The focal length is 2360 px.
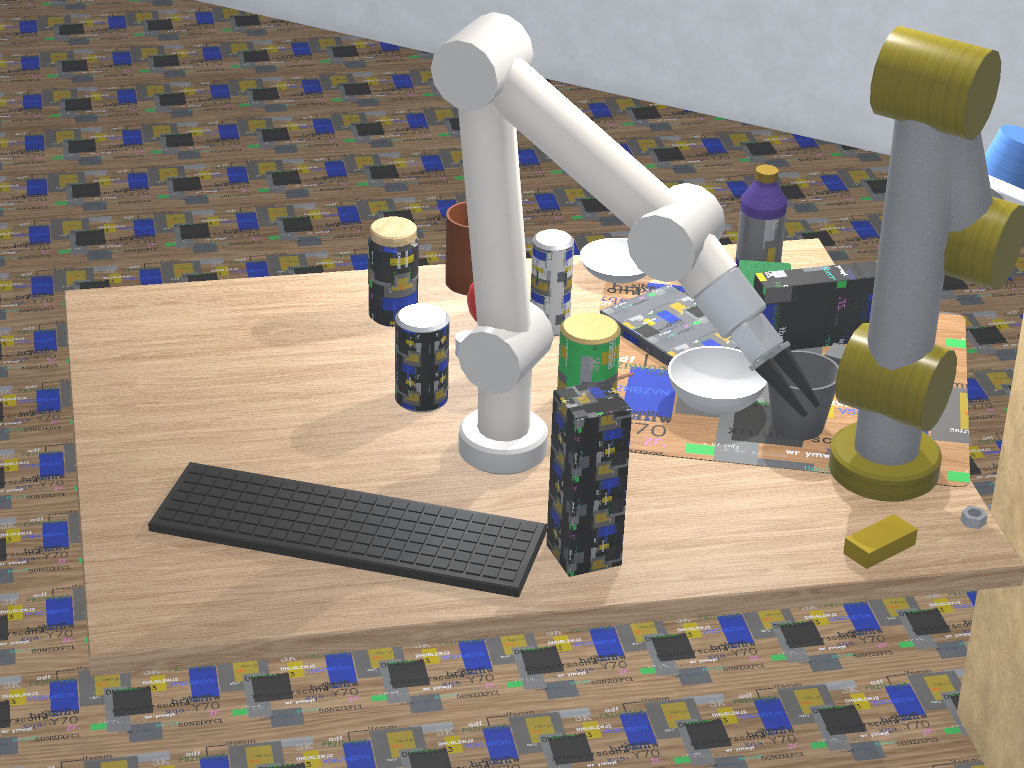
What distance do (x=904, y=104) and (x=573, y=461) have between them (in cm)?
52.2

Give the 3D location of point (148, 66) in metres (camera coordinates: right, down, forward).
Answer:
(-0.912, -0.796, 5.923)

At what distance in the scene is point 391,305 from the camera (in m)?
3.06

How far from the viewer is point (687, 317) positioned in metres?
3.09

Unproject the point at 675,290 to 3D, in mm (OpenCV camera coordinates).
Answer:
(218, -125, 3147)

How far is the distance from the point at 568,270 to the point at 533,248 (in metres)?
0.05

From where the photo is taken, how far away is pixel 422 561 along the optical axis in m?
2.62

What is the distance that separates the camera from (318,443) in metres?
2.85

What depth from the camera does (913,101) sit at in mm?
2522

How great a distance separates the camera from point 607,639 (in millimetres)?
4018

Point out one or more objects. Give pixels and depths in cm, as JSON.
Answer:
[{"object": "book", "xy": [665, 323], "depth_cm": 307.3}, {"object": "keyboard", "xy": [351, 529], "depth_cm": 266.7}]

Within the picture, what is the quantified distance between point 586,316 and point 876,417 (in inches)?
15.17

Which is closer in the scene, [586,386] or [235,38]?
[586,386]

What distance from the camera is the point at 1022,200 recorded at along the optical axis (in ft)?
9.05

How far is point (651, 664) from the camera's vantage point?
13.005 feet

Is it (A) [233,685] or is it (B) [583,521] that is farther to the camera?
(A) [233,685]

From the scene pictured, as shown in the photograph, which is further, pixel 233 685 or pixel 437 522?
pixel 233 685

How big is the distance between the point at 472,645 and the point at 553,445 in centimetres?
144.6
